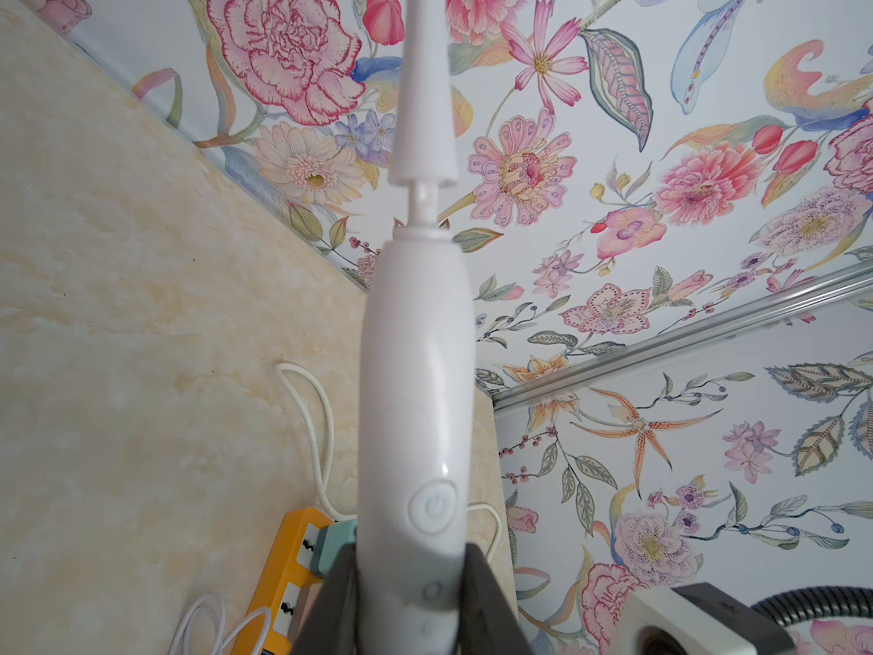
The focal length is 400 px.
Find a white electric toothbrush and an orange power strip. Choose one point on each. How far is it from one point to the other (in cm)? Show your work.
White electric toothbrush: pixel (419, 353), depth ≈ 6.6 cm
Orange power strip: pixel (286, 576), depth ≈ 34.0 cm
Difference across the image ≈ 21.6 cm
Depth difference = 34.0 − 6.6 = 27.4 cm
Total distance = √(difference across the image² + depth difference²) = √(21.6² + 27.4²) = 34.9 cm
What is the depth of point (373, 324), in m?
0.070
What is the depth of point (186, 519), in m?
0.321
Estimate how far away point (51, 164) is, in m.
0.331
